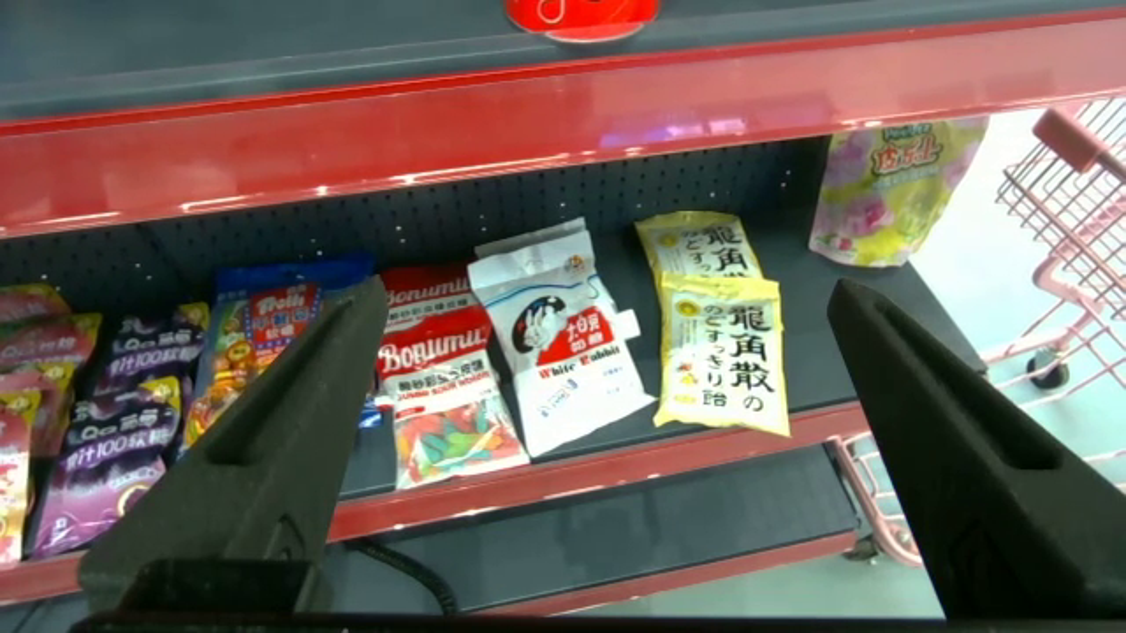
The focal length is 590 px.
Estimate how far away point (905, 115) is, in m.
0.263
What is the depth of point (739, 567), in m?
0.907
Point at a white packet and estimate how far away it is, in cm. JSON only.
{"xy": [537, 283], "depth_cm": 62.5}
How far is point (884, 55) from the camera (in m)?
0.251
